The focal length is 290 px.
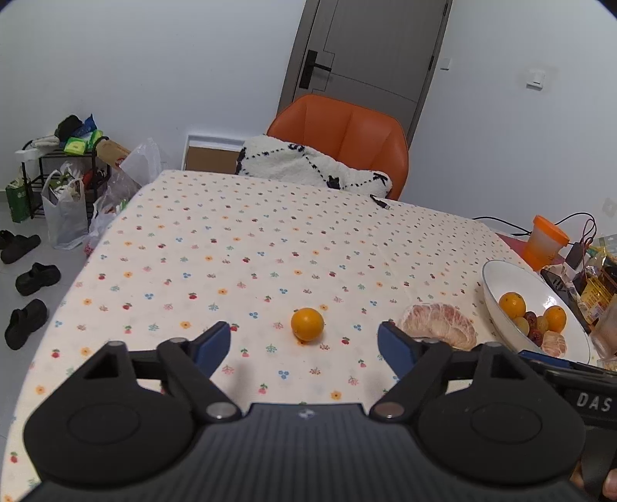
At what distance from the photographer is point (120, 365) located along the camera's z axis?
71 millimetres

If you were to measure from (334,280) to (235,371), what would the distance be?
145mm

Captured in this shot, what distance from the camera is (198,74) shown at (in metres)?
1.26

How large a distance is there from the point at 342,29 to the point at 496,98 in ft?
2.99

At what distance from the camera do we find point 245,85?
1362mm

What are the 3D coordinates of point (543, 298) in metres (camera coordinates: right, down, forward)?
(0.366, 0.063, 0.328)

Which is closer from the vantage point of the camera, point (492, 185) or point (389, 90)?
point (492, 185)

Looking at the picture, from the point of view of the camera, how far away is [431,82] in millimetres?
1457

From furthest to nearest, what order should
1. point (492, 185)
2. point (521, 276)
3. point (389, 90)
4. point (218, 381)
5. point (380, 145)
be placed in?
1. point (389, 90)
2. point (492, 185)
3. point (380, 145)
4. point (521, 276)
5. point (218, 381)

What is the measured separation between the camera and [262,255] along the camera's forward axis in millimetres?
295

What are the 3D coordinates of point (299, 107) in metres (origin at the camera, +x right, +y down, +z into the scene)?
(-0.025, -0.507, 0.876)

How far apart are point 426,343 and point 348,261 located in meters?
0.23

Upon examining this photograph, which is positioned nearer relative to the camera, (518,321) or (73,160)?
(518,321)

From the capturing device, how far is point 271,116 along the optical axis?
1.50 meters

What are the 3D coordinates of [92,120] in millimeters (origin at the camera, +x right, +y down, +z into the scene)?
(-1260, -810, 1189)

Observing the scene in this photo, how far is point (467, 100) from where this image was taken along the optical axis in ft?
3.91

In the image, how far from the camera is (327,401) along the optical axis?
17.6 centimetres

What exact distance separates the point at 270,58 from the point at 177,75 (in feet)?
1.72

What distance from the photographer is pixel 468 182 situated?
1232 millimetres

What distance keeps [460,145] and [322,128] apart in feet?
2.82

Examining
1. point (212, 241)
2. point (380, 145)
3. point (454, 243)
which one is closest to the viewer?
point (212, 241)

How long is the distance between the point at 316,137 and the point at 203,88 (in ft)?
2.98

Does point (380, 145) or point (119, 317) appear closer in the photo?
point (119, 317)
